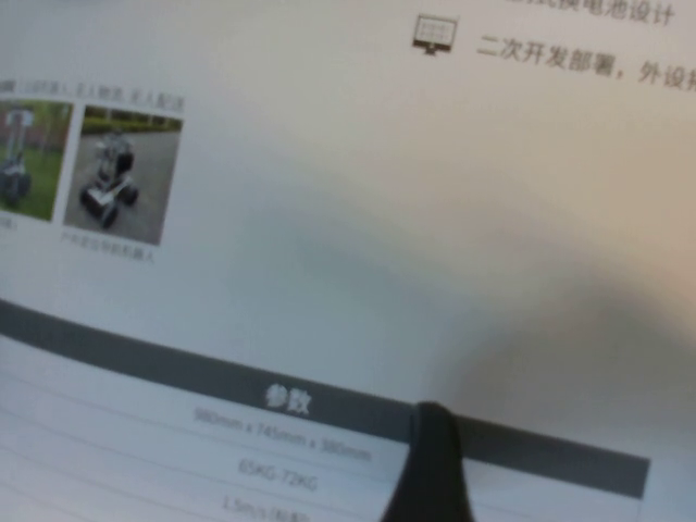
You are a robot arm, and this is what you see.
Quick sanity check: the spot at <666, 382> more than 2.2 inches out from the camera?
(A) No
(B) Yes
B
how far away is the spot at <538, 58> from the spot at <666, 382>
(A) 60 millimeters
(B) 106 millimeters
A
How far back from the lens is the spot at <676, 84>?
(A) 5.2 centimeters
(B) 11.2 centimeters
B
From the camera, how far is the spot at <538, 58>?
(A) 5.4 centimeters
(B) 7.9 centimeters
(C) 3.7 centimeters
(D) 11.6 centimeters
D
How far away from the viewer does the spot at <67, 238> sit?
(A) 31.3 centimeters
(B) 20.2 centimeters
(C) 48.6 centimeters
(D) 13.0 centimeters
D
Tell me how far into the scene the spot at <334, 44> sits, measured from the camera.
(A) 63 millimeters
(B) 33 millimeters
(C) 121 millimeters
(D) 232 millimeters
C
